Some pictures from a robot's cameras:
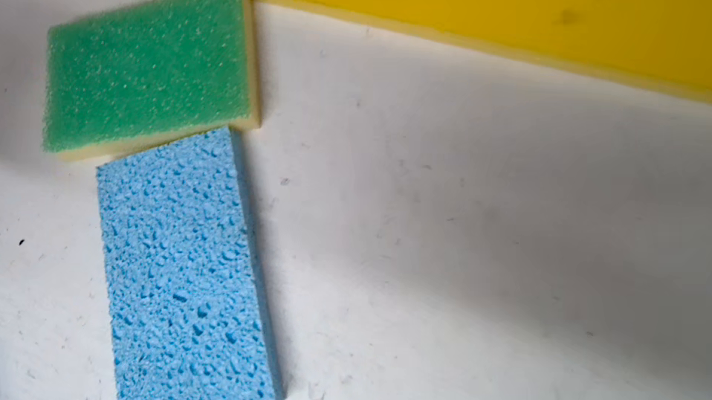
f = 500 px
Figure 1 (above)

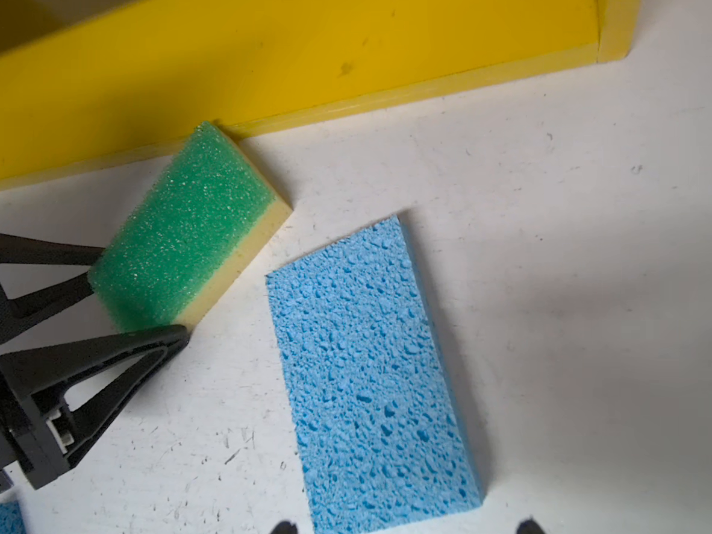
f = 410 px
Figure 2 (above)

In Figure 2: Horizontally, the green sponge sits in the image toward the left.
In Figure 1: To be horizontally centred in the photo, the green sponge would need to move right.
